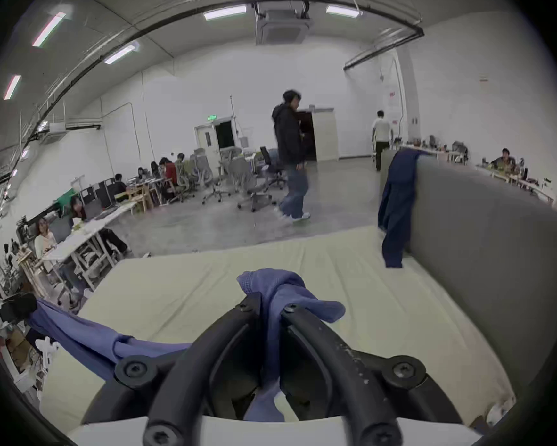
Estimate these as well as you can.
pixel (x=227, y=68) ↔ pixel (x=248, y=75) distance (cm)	83
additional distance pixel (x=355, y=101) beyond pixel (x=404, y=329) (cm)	518
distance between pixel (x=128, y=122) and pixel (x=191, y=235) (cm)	691
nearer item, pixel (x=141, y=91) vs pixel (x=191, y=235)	pixel (x=191, y=235)
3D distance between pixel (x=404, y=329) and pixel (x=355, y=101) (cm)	770
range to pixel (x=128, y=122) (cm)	495
